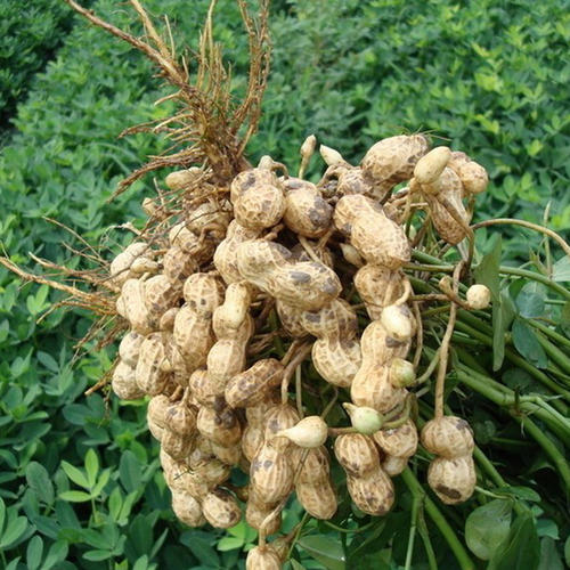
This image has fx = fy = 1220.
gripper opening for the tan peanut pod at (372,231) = 1.7 cm.
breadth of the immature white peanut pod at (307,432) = 1.2 cm.
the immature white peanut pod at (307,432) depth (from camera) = 46.6 cm.
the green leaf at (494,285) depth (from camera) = 50.1 cm.
